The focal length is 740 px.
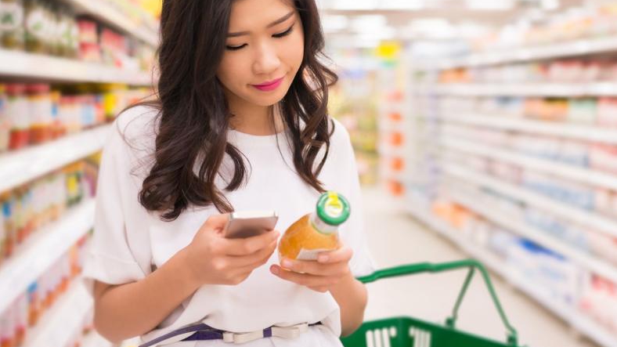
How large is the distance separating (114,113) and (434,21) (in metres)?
20.9

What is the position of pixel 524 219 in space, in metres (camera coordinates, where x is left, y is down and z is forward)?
(-1.85, 0.40, 6.32)

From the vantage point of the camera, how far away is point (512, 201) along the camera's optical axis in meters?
6.73

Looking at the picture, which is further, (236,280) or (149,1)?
(149,1)

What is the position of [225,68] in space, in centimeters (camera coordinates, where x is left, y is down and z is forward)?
(15, -19, 134)

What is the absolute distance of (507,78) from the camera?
6.83m

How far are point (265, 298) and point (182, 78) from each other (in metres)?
0.43

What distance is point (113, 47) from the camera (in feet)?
10.7

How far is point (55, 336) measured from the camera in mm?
1909

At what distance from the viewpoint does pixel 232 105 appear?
1468mm

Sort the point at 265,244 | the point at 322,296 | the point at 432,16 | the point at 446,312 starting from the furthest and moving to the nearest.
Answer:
the point at 432,16 → the point at 446,312 → the point at 322,296 → the point at 265,244

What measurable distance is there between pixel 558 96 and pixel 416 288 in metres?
1.97

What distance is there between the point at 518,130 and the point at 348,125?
8.97 metres

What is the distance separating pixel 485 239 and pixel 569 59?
202cm

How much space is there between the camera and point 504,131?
273 inches

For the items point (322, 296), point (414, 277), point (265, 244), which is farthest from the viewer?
point (414, 277)

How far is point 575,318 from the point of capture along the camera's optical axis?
4.91 metres

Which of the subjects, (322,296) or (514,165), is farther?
(514,165)

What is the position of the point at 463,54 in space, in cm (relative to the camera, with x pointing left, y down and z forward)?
(-175, -134, 832)

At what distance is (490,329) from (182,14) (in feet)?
14.0

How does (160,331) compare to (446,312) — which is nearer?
(160,331)

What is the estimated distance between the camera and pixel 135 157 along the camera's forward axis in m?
1.35

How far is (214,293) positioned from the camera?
53.2 inches
